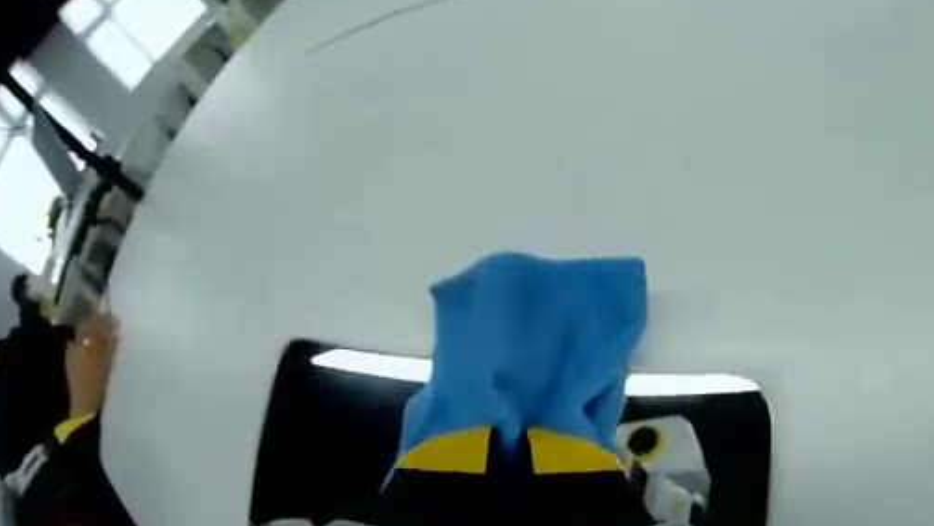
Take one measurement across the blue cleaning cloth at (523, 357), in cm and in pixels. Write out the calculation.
Physical size ≈ 6.1 cm
Edges: (435, 354), (628, 362)
Apparent size = √((628 - 435)² + (362 - 354)²) = 193 px
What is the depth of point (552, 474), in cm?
8.1
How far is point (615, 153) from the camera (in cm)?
17.9
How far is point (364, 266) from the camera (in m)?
0.20
